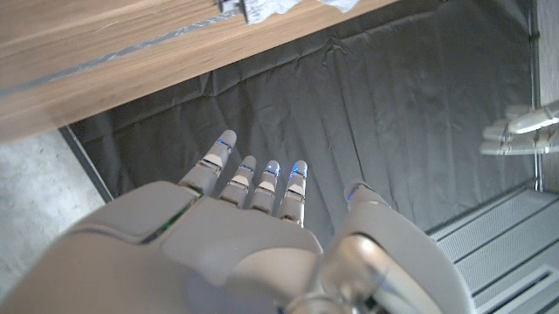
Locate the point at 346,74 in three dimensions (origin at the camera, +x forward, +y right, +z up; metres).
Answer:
(0.629, 0.229, 0.263)

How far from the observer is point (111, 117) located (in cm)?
51.9

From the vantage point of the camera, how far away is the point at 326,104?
62.9 cm

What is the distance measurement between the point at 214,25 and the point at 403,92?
0.661 metres

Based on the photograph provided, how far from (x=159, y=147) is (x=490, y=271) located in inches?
58.41

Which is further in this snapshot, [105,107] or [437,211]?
[437,211]

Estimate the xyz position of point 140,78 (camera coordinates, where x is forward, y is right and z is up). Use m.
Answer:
(0.397, -0.278, 0.159)

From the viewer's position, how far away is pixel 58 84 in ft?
0.979

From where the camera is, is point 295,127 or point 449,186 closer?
point 295,127

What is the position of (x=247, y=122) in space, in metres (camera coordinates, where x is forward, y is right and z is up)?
(0.587, -0.086, 0.111)

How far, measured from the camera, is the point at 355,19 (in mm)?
609

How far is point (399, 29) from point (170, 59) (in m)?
0.710

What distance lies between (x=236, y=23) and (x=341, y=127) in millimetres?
441

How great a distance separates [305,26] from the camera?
0.502 meters

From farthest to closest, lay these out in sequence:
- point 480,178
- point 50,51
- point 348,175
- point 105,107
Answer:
point 480,178 → point 348,175 → point 105,107 → point 50,51

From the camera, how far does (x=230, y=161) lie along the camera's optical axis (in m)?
0.597

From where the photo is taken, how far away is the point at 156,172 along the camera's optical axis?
56.5cm

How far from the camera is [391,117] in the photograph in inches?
27.11

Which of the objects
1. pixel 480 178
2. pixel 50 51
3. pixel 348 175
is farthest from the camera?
pixel 480 178

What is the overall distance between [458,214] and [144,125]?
121.6cm

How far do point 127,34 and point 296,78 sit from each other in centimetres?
43.9

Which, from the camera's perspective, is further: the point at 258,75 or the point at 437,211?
the point at 437,211

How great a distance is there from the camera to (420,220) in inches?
31.01
